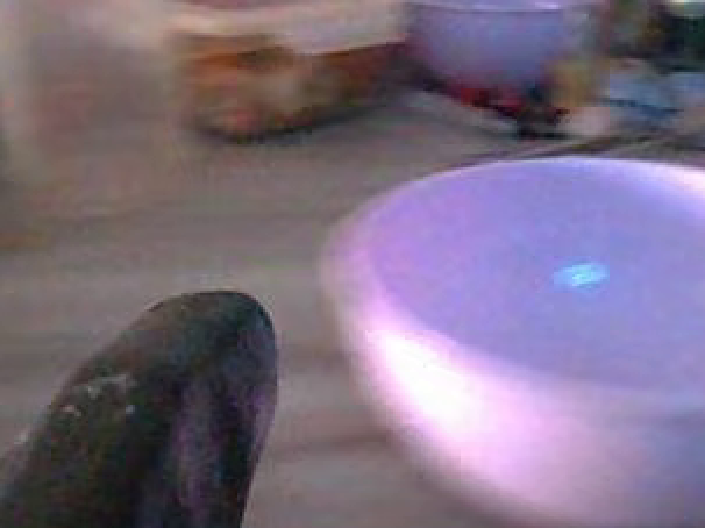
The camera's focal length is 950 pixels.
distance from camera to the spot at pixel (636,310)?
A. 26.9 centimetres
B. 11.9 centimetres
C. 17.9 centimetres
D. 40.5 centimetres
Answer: A
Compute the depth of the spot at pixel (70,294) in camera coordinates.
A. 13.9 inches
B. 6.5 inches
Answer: A
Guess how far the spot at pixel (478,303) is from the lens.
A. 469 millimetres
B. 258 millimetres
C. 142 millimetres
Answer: B
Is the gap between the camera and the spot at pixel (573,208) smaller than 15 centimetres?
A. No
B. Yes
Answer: A
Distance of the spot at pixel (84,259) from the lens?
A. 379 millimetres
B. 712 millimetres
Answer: A
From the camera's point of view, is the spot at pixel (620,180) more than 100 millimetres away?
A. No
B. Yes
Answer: B
